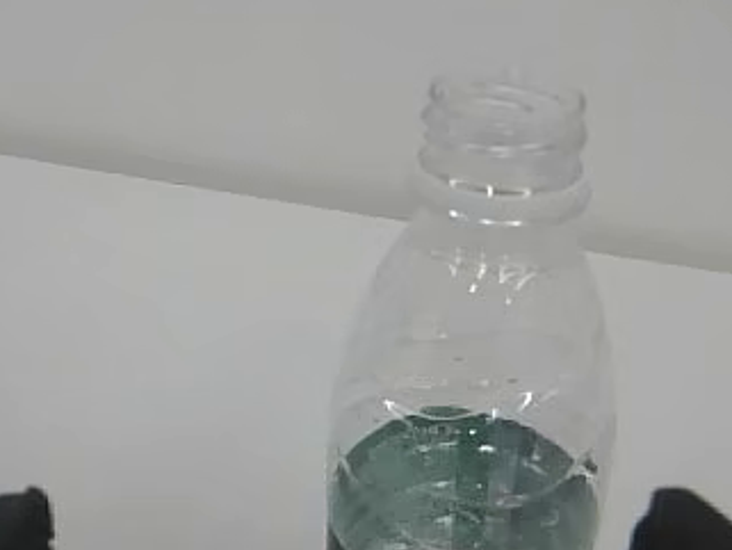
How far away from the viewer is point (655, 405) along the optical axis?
40.3cm

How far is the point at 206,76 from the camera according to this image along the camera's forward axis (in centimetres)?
52.8

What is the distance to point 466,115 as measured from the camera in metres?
0.194

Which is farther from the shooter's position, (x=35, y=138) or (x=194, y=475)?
(x=35, y=138)

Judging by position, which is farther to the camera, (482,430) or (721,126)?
(721,126)

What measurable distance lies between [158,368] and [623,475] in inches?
6.69

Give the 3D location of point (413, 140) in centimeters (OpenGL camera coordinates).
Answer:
(2.2, 6.2, -51.6)

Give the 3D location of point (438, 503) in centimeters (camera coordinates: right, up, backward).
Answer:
(1.4, -4.4, -21.4)

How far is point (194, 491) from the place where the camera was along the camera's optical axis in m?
0.355

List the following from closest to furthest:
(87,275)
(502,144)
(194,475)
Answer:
1. (502,144)
2. (194,475)
3. (87,275)

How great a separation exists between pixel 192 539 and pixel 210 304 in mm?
134

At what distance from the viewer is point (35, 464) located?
1.190ft

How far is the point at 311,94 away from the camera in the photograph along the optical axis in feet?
1.701

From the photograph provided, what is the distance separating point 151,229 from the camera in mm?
503

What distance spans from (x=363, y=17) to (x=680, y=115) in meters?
0.142

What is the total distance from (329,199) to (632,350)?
0.177 m

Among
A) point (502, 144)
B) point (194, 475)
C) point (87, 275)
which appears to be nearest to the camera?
point (502, 144)

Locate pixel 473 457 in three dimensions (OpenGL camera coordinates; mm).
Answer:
(20, -35, -211)

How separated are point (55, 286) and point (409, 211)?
0.171 metres

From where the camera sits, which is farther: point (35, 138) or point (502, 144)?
point (35, 138)

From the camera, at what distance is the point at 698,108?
473 mm

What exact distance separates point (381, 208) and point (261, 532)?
231 millimetres

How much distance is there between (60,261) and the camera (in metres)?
0.474
